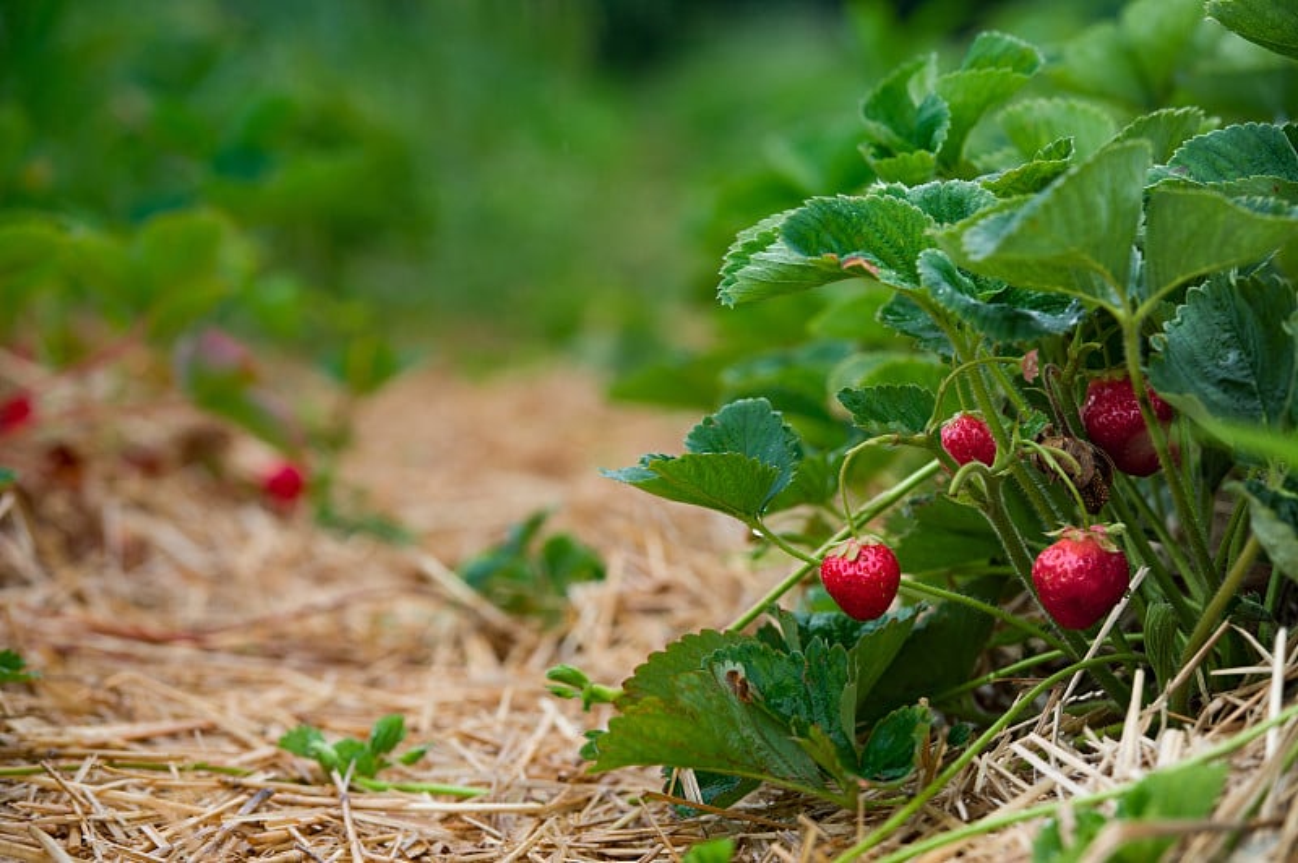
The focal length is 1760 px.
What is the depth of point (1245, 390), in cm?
55.6
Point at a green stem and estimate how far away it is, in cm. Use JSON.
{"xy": [1165, 451], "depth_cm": 55.7}
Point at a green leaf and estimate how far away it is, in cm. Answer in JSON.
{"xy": [701, 719], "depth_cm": 59.3}
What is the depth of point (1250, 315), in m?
0.56
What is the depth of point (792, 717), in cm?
59.3
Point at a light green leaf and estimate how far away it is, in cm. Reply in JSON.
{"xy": [1061, 229], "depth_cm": 50.5}
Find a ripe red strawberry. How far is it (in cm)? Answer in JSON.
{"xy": [1081, 576], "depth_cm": 54.9}
